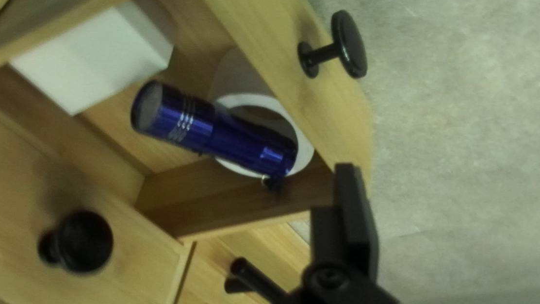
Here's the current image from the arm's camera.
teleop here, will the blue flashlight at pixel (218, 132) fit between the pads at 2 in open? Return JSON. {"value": true}
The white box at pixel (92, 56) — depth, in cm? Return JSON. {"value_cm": 23.5}
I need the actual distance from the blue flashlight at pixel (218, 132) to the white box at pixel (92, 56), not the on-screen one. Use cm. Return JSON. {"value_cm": 6.6}
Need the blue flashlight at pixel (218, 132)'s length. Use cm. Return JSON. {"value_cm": 8.6}
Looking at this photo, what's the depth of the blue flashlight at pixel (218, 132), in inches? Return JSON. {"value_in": 9.5}
